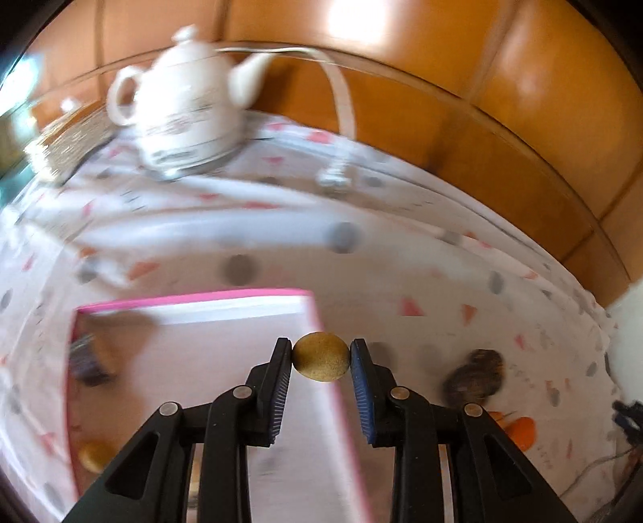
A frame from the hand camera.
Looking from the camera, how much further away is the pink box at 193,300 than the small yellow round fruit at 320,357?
roughly 37 millimeters
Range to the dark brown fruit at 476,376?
roughly 161 millimeters
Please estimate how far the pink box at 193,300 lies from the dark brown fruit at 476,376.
roughly 223 millimeters
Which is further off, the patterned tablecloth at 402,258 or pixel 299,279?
the patterned tablecloth at 402,258
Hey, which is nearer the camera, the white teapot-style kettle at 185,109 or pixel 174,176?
the white teapot-style kettle at 185,109
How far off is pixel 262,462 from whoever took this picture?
roughly 123 millimeters
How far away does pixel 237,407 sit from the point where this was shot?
roughly 64 millimeters
